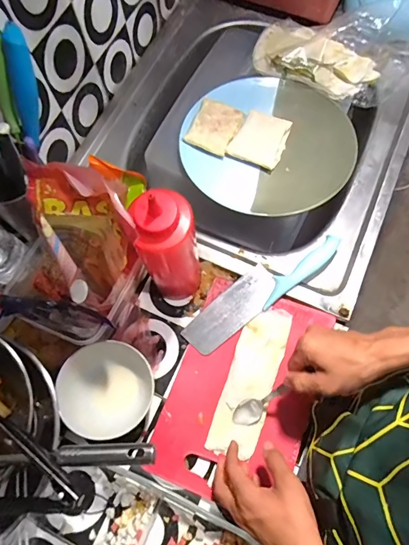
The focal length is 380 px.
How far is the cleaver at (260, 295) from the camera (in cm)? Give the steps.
Edges: (188, 343), (333, 236)
Actual span: about 26.1 cm
Apparent span = sqrt((333 - 188)^2 + (343 - 236)^2) = 180 px
Distance = focal length * actual span / apparent span = 380 * 26.1 / 180 = 55.1 cm
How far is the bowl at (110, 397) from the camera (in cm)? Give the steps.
Edges: (105, 340), (104, 441)
Actual span: about 13.1 cm
Apparent span = sqrt((105 - 104)^2 + (441 - 340)^2) = 101 px
Distance = focal length * actual span / apparent span = 380 * 13.1 / 101 = 49.3 cm
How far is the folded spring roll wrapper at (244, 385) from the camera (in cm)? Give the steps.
Edges: (271, 309), (224, 453)
Actual span: about 20.8 cm
Apparent span = sqrt((271 - 224)^2 + (453 - 309)^2) = 151 px
Distance = focal length * actual span / apparent span = 380 * 20.8 / 151 = 52.3 cm
